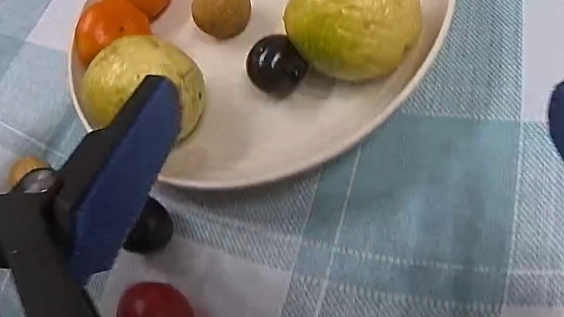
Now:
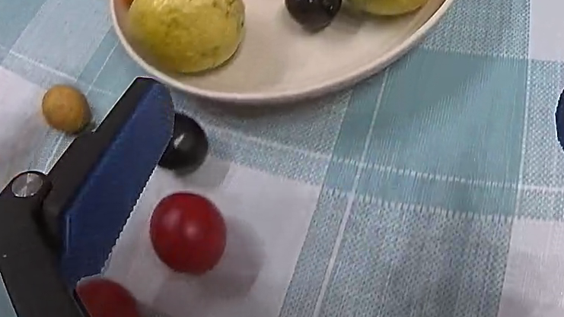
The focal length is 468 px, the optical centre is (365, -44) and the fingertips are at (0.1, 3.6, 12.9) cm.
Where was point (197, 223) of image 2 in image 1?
[164, 313]
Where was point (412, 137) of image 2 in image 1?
[390, 220]
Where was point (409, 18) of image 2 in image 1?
[382, 83]
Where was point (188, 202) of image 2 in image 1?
[154, 292]
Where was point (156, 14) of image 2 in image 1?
[104, 93]
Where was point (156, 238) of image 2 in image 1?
out of view
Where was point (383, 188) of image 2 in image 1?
[358, 273]
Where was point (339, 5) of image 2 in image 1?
[305, 70]
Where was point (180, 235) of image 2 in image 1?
out of view
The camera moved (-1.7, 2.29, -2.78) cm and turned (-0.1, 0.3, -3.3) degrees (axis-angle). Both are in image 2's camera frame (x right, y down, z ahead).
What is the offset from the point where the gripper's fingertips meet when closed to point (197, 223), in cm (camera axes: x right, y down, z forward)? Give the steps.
Same point in image 1: (164, 313)
Lens distortion: too large to triangulate
Depth by eye ≈ 14.1 cm
Right of the camera ≈ -6.1 cm
Down from the camera ≈ 9.7 cm
From the fingertips = (right, down, depth) − fingertips = (-6.1, 9.7, 14.1) − (0.1, 3.6, 12.9) = (-6.2, 6.1, 1.2) cm
Between the fingers? no
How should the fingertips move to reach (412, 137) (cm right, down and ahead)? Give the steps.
Same point in image 1: (390, 220)
Lens distortion: too large to triangulate
Depth by eye ≈ 18.3 cm
Right of the camera ≈ 1.9 cm
Down from the camera ≈ 7.5 cm
From the fingertips = (right, down, depth) − fingertips = (1.9, 7.5, 18.3) − (0.1, 3.6, 12.9) = (1.8, 3.9, 5.4) cm
Between the fingers? no
